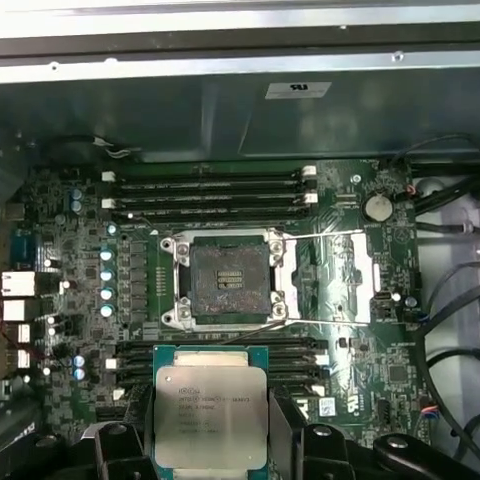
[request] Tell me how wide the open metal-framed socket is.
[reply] Around 3.4 inches
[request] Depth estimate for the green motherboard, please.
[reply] Around 11.5 inches
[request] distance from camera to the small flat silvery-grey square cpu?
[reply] Around 5.9 inches
